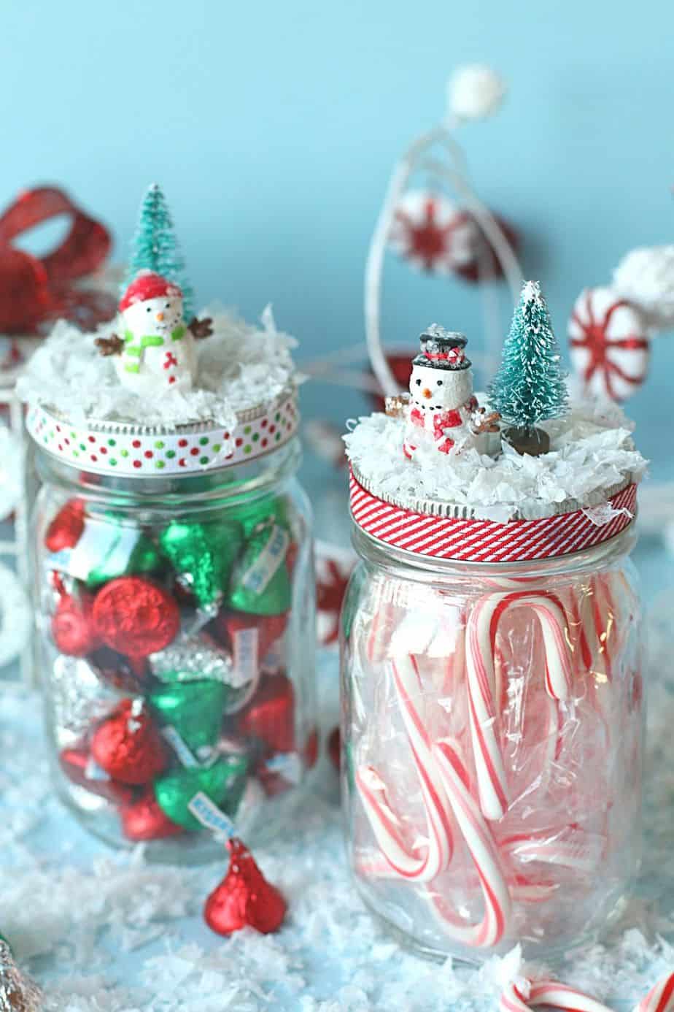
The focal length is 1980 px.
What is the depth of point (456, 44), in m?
0.747
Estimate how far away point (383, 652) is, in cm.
53.4
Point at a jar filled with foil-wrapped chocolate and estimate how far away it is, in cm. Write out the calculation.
Position in the image: (178, 623)
Edges: (165, 428), (190, 857)
Size in the image = √((190 - 165)² + (857 - 428)²) = 430 px
Real size ≈ 12.5 cm
Depth = focal length × real size / size in the image = 1980 × 12.5 / 430 = 57.6 cm
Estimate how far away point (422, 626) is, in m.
0.523
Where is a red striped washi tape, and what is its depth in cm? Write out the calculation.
Position in the image: (486, 531)
Edges: (354, 521), (624, 529)
Size in the image = √((624 - 354)² + (529 - 521)²) = 270 px
Real size ≈ 6.8 cm
Depth = focal length × real size / size in the image = 1980 × 6.8 / 270 = 49.9 cm
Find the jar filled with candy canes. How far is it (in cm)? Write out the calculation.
Position in the image: (493, 657)
Edges: (488, 956), (524, 293)
Size in the image = √((524 - 488)² + (956 - 293)²) = 664 px
Real size ≈ 17.5 cm
Depth = focal length × real size / size in the image = 1980 × 17.5 / 664 = 52.2 cm
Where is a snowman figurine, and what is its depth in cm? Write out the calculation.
Position in the image: (445, 398)
Edges: (435, 324), (453, 450)
Size in the image = √((453 - 435)² + (450 - 324)²) = 127 px
Real size ≈ 3.3 cm
Depth = focal length × real size / size in the image = 1980 × 3.3 / 127 = 51.4 cm
